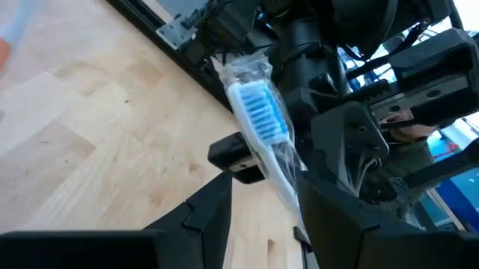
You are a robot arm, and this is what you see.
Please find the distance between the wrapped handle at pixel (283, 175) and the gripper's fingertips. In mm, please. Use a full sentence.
Distance from the claw tips to the wrapped handle at pixel (283, 175) is estimated at 9 mm.
